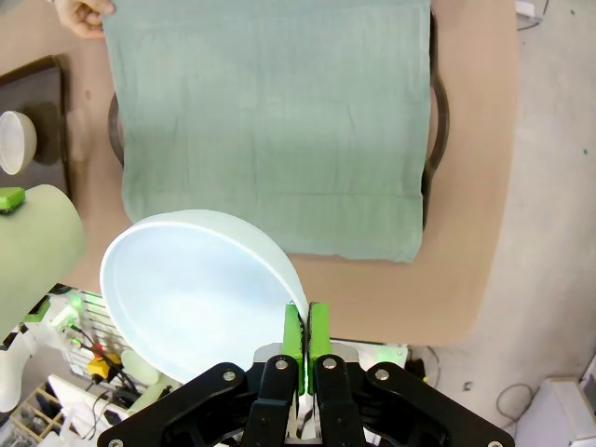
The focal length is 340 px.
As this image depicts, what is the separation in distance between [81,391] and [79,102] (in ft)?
3.159

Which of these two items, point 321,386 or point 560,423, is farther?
point 560,423

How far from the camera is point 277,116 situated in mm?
377

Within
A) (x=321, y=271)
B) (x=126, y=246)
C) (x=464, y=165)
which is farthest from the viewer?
(x=321, y=271)

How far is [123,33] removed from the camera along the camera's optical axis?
1.145 ft

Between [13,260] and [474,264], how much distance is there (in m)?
0.467

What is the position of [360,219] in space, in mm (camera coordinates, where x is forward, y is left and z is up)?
(388, -72, 14)

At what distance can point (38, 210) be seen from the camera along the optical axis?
171 millimetres

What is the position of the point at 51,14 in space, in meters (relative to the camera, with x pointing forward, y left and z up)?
(0.377, 0.426, 0.374)

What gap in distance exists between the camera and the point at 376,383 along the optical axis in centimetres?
9.7

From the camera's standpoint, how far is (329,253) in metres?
0.414

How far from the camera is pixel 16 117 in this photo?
39.4cm

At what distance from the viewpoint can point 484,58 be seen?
310mm

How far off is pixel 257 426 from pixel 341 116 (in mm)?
343

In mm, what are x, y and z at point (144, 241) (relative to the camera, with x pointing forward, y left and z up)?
(161, 79, -5)

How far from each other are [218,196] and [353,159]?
0.175 m

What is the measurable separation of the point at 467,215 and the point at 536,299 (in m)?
1.329

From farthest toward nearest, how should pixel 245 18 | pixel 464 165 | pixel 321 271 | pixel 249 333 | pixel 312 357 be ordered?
pixel 321 271 → pixel 464 165 → pixel 245 18 → pixel 249 333 → pixel 312 357

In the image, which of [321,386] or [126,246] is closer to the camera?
[321,386]

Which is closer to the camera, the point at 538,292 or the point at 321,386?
the point at 321,386

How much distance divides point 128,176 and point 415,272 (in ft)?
1.328

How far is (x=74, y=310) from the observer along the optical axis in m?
0.784

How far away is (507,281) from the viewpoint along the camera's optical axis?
1.293m
